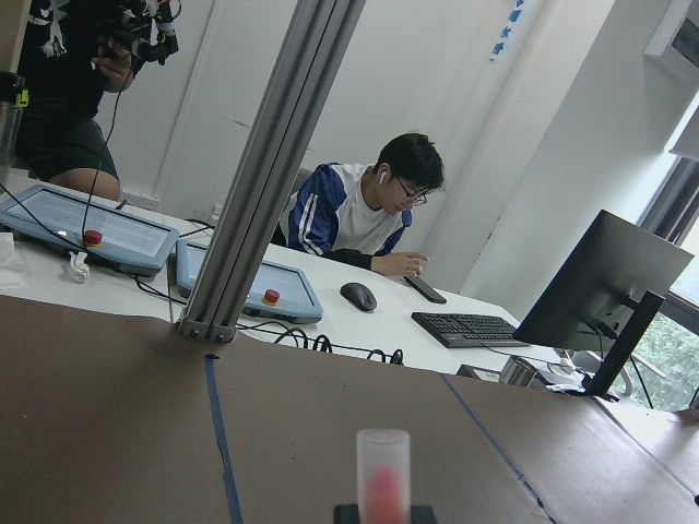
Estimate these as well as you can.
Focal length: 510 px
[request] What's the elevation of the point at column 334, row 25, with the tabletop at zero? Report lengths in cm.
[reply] 40 centimeters.
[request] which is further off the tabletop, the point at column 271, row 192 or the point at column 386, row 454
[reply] The point at column 386, row 454.
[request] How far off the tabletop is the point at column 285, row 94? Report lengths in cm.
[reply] 32 centimeters.
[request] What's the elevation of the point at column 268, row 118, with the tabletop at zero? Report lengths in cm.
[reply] 29 centimeters.
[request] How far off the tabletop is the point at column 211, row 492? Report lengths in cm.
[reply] 0 centimeters.
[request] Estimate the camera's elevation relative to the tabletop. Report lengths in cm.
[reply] 34 centimeters.
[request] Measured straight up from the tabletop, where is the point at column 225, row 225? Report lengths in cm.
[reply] 16 centimeters.
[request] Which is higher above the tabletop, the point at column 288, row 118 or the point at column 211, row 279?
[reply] The point at column 288, row 118.
